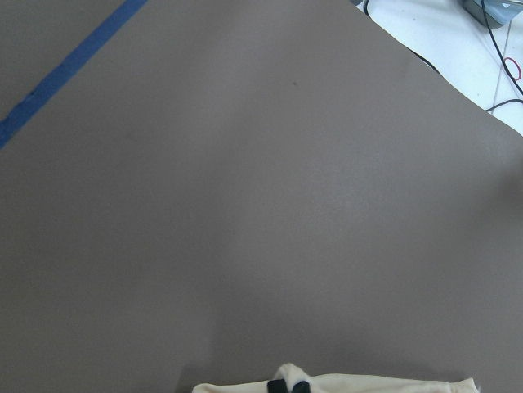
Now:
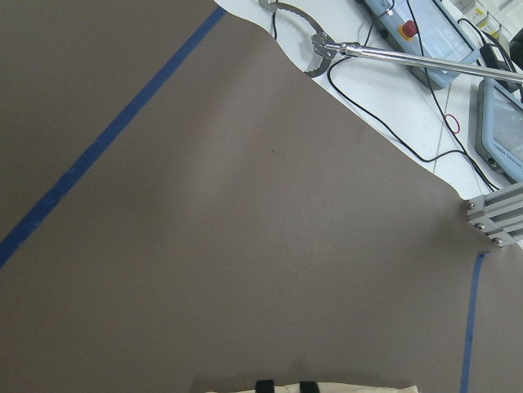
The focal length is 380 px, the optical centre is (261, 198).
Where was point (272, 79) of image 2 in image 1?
out of view
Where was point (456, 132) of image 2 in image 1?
[517, 78]
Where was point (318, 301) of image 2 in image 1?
[350, 271]
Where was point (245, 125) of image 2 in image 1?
[259, 50]
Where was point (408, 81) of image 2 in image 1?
[460, 18]
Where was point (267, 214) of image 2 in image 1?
[286, 162]
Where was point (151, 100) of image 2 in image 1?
[137, 14]
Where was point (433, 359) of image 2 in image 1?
[495, 346]
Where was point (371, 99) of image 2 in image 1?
[416, 37]
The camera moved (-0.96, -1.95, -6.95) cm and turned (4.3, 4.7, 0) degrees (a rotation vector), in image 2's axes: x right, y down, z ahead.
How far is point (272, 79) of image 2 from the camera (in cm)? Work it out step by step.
Same point in image 1: out of view, so can't triangulate
Estimated depth: about 39.6 cm
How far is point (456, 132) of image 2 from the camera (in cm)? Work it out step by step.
Same point in image 1: (517, 78)
Lens distortion: small
With the camera's turn undone = (517, 78) rotated by (-4.3, -4.7, 0) degrees = (470, 114)
Disparity in y = 114 - 132 = -18 px
Pixels from centre = 114 - 198 = -84 px
Depth = (focal length * move down - pixels from centre * move ahead) / disparity = (380 * (-1.95) - (-84) * (-6.95)) / (-18) = (-741 - 583.8) / (-18) = -1324.8 / (-18) = 73.6 cm
